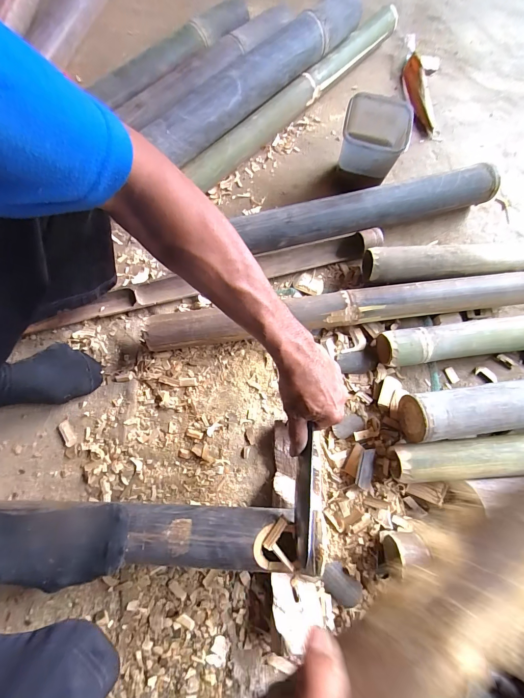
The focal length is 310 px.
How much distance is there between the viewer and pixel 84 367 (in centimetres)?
53.5

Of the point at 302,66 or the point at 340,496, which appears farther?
the point at 302,66

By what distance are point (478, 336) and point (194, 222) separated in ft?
1.544

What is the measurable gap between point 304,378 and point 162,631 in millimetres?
432

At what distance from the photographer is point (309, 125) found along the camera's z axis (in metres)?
0.636

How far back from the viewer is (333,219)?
1.769 feet

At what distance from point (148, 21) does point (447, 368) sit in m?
0.989

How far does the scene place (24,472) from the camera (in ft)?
1.652

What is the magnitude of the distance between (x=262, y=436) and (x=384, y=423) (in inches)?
8.12

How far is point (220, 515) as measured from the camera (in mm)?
412

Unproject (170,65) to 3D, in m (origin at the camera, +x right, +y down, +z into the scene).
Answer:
(-0.187, -0.579, 0.632)

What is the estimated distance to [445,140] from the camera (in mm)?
619

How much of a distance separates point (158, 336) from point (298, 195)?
397mm

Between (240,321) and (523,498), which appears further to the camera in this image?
(240,321)

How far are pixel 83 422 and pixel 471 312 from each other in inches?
27.48

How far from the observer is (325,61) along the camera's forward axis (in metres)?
0.576

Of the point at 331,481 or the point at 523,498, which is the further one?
the point at 331,481

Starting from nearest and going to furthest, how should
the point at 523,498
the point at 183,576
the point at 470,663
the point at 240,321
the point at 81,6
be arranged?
the point at 470,663 → the point at 523,498 → the point at 240,321 → the point at 183,576 → the point at 81,6

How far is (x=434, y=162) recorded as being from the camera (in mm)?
618

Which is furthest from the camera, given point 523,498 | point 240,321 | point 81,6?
point 81,6

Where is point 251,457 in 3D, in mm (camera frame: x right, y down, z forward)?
(-17, 180, 513)

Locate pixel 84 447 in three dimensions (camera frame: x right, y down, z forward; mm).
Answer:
(-294, 162, 513)

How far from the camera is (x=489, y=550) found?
21.8 cm
